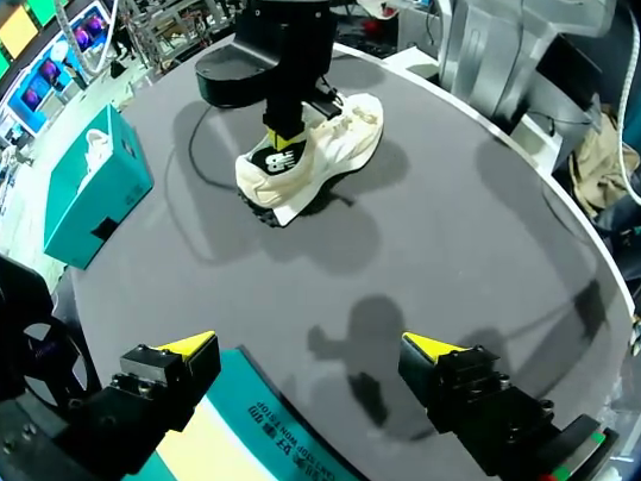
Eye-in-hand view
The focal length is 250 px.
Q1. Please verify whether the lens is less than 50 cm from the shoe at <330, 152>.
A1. yes

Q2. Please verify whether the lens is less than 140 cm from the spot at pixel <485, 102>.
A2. yes

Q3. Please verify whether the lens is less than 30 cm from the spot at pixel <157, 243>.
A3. no

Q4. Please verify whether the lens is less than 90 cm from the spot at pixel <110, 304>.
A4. yes

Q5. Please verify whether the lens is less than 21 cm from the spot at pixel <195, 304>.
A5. no

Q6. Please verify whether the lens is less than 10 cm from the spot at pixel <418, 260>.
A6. no

